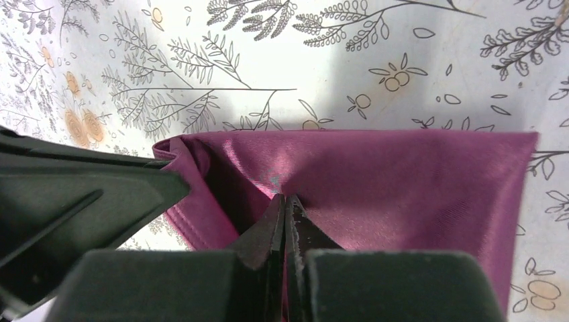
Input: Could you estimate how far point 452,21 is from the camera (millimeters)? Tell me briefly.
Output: Estimated at 88 mm.
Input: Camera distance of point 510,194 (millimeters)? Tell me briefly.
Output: Around 94 mm.
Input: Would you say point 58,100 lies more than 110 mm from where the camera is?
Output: yep
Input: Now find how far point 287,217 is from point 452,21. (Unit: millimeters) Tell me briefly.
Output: approx 84 mm
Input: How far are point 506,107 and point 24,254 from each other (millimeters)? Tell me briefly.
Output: About 192 mm apart.
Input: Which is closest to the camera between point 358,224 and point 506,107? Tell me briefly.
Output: That would be point 506,107.
